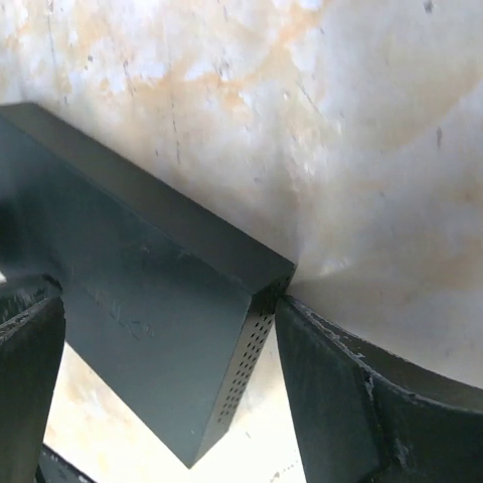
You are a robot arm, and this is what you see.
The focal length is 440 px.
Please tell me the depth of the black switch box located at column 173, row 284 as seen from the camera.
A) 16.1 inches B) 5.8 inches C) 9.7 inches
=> B) 5.8 inches
